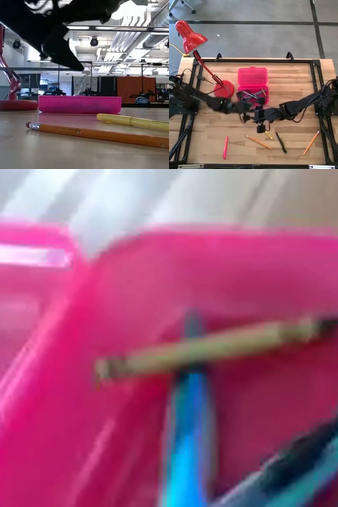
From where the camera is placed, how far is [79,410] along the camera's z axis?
27.2 centimetres

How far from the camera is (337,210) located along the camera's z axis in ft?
0.99

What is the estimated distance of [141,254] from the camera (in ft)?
0.91

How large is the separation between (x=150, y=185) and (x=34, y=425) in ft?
0.49

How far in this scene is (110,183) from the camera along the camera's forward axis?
1.248 ft

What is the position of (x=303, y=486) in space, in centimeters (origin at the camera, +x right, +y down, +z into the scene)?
(3.9, 4.4, 21.1)

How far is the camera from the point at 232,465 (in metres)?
0.24

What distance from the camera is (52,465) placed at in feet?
0.87

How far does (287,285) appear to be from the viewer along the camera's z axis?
0.847 ft

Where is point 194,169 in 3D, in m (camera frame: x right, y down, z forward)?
(0.013, -0.081, 0.359)

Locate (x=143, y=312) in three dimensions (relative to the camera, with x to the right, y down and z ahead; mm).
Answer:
(-8, -9, 282)

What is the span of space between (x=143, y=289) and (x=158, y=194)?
9.2 cm

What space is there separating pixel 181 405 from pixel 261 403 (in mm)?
27

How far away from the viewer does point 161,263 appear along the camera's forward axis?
0.28 metres

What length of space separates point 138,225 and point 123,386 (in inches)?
3.88

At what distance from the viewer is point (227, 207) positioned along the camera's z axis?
331 millimetres

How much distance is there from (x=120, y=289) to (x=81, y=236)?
9.1 centimetres
